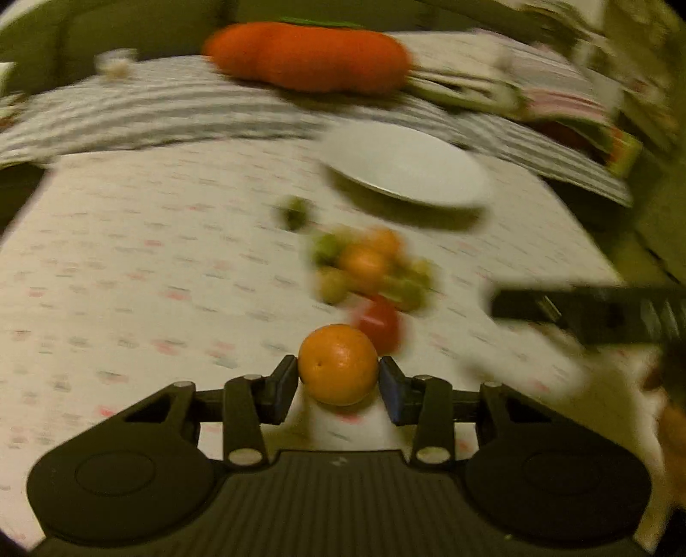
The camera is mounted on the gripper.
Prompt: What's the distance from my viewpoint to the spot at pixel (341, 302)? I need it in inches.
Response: Estimated at 9.3 in.

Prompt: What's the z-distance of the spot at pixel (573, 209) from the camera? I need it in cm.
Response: About 61.0 cm.

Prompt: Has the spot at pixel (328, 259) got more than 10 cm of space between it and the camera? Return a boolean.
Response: true

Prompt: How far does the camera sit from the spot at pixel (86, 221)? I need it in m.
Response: It's roughly 0.256 m from the lens.

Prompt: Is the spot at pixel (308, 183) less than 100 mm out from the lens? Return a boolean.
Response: false

